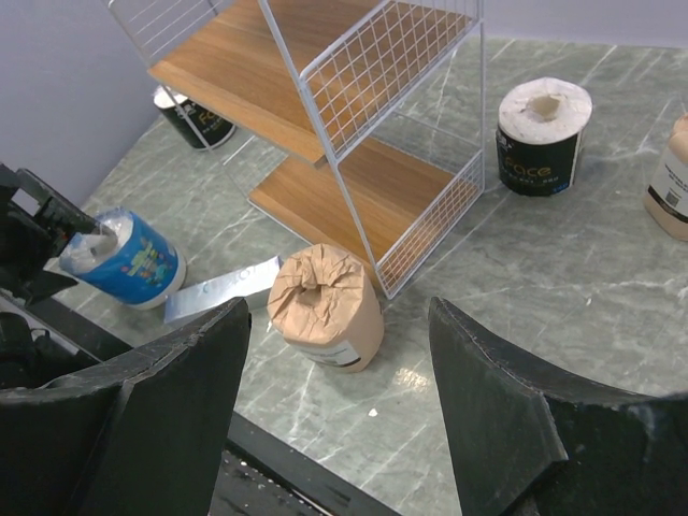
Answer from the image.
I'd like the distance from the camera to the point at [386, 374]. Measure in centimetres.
47.9 cm
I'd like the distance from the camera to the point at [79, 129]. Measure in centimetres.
78.1 cm
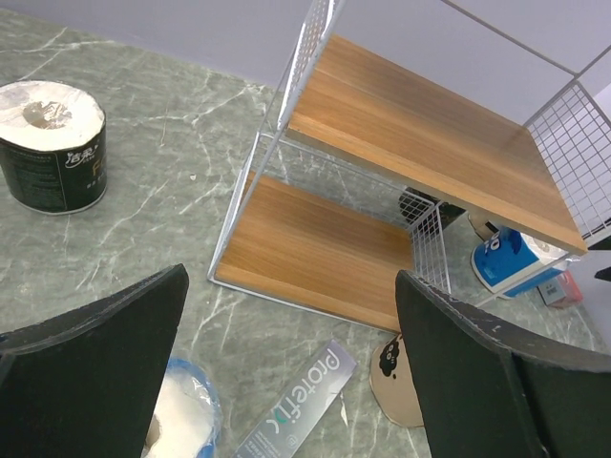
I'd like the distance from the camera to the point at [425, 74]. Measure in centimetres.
77.1 cm
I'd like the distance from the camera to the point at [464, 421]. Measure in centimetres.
8.4 cm
